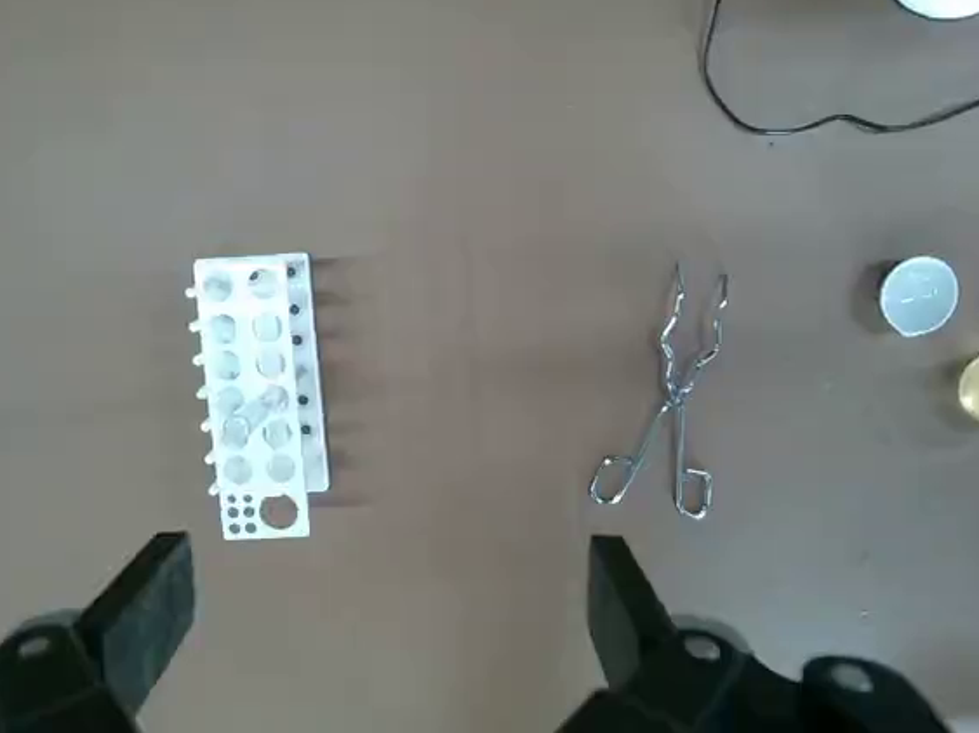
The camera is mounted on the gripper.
Query: how far is the hand from the test-tube rack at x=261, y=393 at the finger tips
In cm, please. Tell me briefly.
Result: 38.4 cm away.
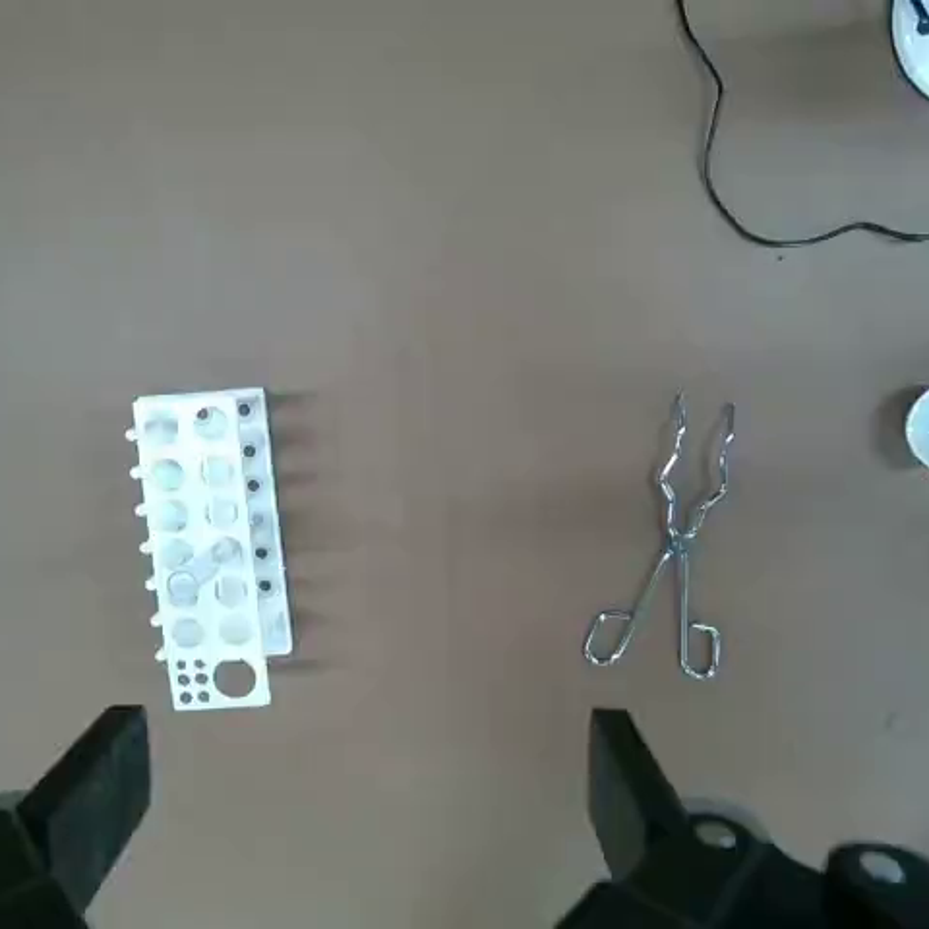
Query: how far is the hand from the white test-tube rack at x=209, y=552 at the finger tips
In cm, please. Tell me briefly.
Result: 38.5 cm away.
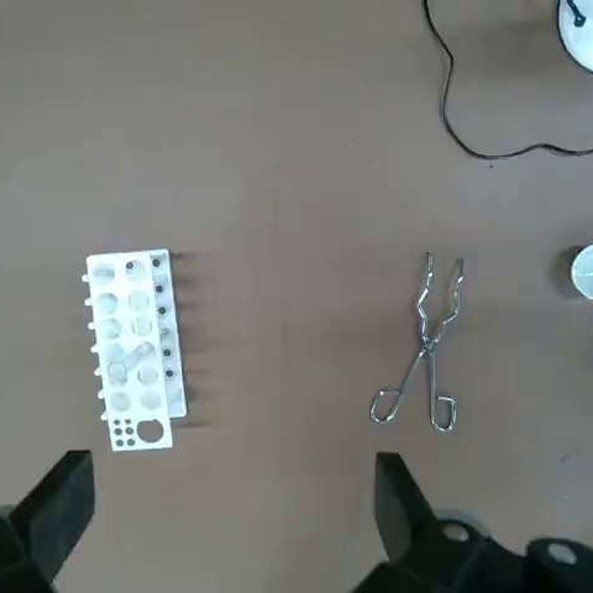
Query: how far is the hand from the white tube rack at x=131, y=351 at the finger tips
In cm, please. Tell me briefly.
Result: 39.6 cm away.
